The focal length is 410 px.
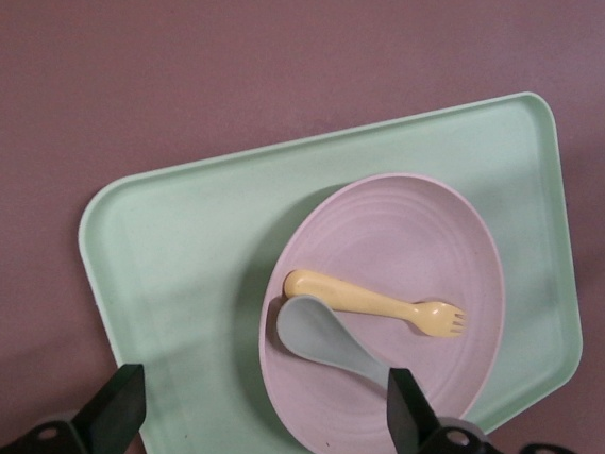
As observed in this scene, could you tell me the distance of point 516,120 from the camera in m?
0.36

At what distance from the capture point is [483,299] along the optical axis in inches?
12.22

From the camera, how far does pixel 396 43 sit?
0.30 meters

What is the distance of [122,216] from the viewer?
0.22 m

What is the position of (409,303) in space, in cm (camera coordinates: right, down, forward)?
(7.6, 5.4, 29.1)

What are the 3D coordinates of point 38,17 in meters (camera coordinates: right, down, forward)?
(-0.134, -0.106, 0.206)

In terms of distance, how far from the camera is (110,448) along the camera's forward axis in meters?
0.12

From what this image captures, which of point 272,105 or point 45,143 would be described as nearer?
point 45,143

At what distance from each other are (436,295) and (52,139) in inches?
10.40

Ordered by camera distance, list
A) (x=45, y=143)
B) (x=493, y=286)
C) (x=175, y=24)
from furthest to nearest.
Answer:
(x=493, y=286), (x=175, y=24), (x=45, y=143)

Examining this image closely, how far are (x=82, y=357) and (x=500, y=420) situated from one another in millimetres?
323

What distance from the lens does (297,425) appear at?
0.24 m

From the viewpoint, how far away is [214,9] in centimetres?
24.4

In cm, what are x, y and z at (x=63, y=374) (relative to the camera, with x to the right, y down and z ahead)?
(-12.8, 7.9, 21.5)

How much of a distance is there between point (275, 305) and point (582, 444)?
37.0 centimetres

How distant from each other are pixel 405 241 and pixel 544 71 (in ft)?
0.72

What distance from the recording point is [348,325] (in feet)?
0.92

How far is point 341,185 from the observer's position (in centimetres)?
28.4

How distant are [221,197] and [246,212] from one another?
1.8 centimetres

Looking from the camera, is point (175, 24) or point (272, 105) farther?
point (272, 105)

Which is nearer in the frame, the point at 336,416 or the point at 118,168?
the point at 118,168

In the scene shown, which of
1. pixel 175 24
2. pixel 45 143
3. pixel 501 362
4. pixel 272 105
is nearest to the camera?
pixel 45 143

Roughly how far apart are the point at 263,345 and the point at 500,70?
294mm
